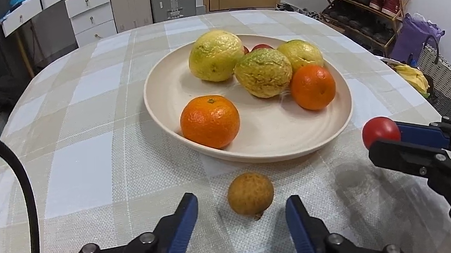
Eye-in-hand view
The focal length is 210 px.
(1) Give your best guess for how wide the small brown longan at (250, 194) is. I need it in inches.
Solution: That'd be about 1.2 inches.
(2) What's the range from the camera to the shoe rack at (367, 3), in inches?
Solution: The camera is 48.7 inches from the shoe rack at (367, 3).
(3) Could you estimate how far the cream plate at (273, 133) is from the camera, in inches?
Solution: Roughly 7.7 inches.
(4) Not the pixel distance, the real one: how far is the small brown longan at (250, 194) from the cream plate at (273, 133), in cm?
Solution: Around 8.4 centimeters, point to point.
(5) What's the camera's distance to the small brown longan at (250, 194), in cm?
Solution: 12.9 centimeters from the camera.
